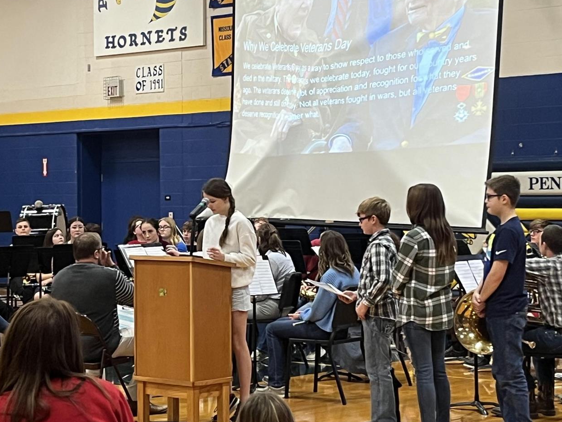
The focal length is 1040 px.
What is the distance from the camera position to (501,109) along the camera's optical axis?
11.5 meters

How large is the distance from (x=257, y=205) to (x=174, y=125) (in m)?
4.48

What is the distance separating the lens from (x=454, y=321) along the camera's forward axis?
6.20 metres

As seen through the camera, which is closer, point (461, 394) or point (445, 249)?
point (445, 249)

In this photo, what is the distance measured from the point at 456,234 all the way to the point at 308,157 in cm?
154

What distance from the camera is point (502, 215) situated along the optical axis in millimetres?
5852

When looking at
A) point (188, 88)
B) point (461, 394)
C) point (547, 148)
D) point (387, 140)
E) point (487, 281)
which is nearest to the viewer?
point (487, 281)

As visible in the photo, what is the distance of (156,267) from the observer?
6383 mm

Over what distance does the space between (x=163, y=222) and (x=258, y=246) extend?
2303 millimetres

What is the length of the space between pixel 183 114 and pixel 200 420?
7.79 meters

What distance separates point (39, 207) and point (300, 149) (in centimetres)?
626

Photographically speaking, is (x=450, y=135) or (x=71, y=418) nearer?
(x=71, y=418)

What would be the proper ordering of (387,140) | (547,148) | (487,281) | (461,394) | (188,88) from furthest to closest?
(188,88) > (547,148) > (387,140) > (461,394) > (487,281)

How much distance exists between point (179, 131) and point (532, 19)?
5.09m

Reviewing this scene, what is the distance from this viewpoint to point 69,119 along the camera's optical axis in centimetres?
1517

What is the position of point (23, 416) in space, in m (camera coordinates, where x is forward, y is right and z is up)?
(2.67, -0.66, -0.53)

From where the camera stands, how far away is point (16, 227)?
1269 centimetres

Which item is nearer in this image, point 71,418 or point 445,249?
point 71,418

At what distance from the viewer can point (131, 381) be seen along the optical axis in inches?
283

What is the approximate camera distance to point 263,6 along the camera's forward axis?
10262mm

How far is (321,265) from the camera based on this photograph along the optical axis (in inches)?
298

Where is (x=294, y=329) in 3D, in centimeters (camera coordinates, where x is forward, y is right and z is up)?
(744, 10, -84)

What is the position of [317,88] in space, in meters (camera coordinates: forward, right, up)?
(9.89, 0.35, 1.16)
